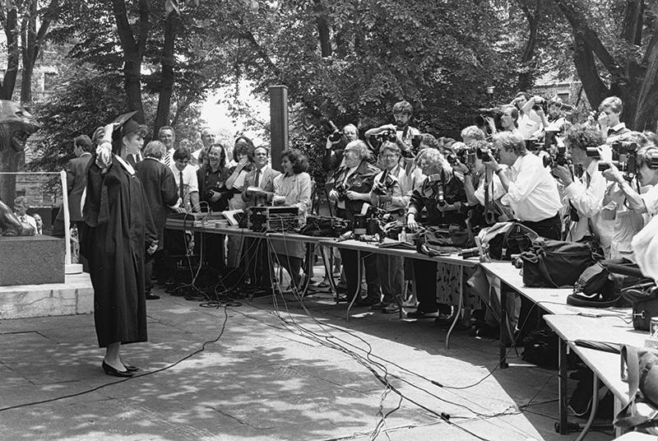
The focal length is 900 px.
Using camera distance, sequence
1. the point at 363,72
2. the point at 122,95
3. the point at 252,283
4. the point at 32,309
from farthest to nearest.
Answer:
1. the point at 122,95
2. the point at 363,72
3. the point at 252,283
4. the point at 32,309

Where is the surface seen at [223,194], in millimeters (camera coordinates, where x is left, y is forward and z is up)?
(1420, 12031, 348)

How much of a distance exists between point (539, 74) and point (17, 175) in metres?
12.8

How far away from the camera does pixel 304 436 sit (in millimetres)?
5164

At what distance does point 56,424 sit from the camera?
532cm

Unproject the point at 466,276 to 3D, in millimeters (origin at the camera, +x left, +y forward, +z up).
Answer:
(-1284, 8344, -517)

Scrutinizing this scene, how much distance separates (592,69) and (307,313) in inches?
473

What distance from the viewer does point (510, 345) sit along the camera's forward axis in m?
7.89

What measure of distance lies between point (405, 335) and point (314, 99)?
34.9 feet

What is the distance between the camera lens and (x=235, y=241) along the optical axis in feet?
38.9

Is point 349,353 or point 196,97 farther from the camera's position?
point 196,97

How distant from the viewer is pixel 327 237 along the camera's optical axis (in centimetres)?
980

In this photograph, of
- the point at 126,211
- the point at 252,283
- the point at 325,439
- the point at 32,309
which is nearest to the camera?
the point at 325,439

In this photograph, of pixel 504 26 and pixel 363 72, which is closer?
pixel 363 72

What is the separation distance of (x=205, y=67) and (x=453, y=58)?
262 inches

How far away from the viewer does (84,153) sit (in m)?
10.9

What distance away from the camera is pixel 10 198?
1248 cm

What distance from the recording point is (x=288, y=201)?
11000 mm

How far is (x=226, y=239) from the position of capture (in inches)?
489

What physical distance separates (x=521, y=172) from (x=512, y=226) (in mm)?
479

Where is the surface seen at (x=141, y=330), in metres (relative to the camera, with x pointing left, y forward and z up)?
(1.40, 6.68, -0.82)

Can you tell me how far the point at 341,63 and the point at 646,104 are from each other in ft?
19.9
